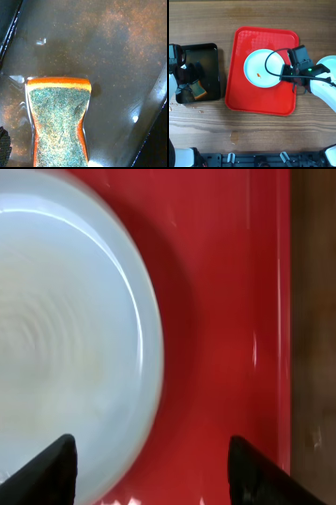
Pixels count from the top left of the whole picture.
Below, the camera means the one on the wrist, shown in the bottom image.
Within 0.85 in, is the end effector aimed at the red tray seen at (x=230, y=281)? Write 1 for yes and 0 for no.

0

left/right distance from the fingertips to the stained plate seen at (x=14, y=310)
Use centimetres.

I'd say 7.5 cm left.

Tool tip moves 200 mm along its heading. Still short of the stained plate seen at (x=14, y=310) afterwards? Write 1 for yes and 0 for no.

0

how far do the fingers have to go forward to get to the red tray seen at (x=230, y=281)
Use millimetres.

About 75 mm, forward only.

